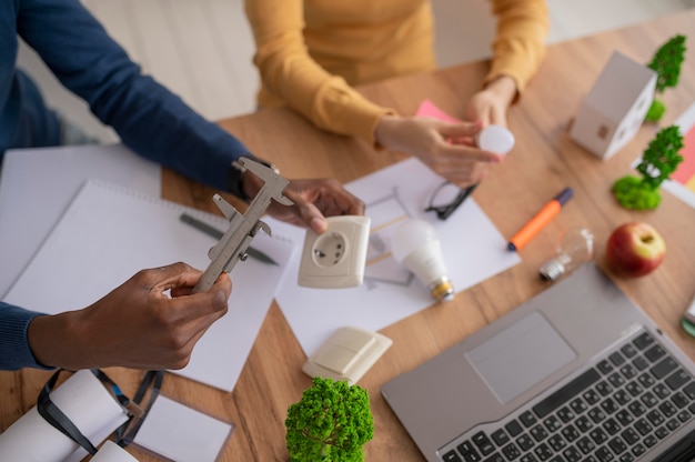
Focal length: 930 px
Relative to the camera, the red apple sits at a depth of four feet.
Comparing how far the orange highlighter and the metal caliper are from the camera, the nearer is the metal caliper.
